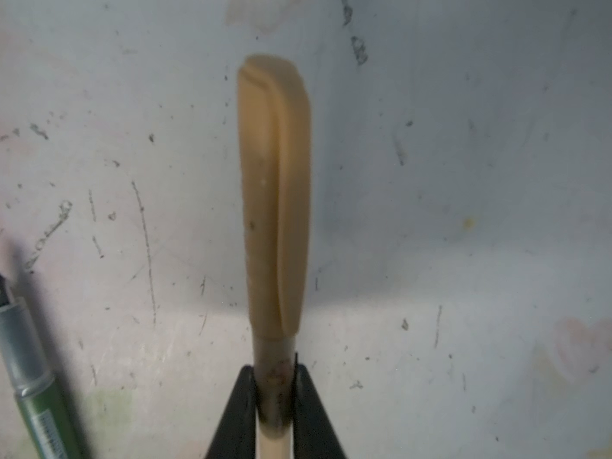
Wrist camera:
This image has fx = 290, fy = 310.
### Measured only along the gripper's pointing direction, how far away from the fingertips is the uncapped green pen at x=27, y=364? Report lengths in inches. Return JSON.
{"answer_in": 0.3}

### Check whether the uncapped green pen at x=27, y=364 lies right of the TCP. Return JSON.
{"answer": false}

